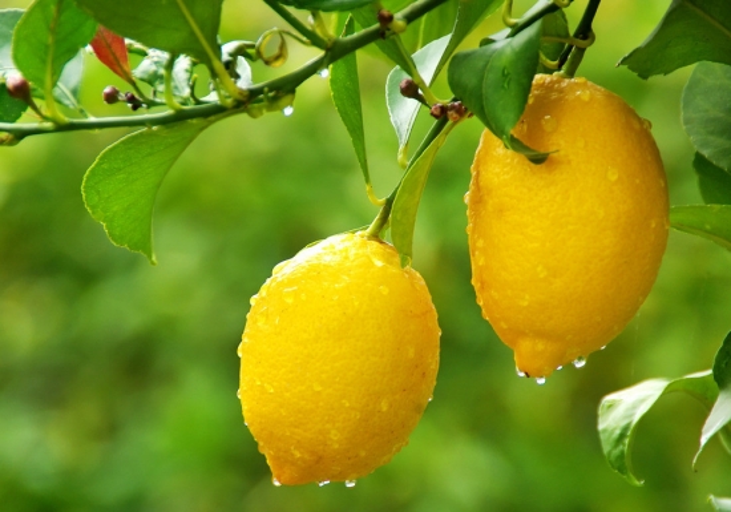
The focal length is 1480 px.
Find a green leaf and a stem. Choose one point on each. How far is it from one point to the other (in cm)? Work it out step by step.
Green leaf: pixel (350, 100), depth ≈ 46.1 cm
Stem: pixel (392, 196), depth ≈ 44.6 cm
Offset across the image ≈ 3.3 cm
Depth offset = 46.1 - 44.6 = 1.5 cm
Total distance = sqrt(offset across the image^2 + depth offset^2) = sqrt(3.3^2 + 1.5^2) = 3.6 cm
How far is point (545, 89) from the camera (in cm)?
40.8
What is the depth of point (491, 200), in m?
0.405
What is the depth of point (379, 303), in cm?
41.8
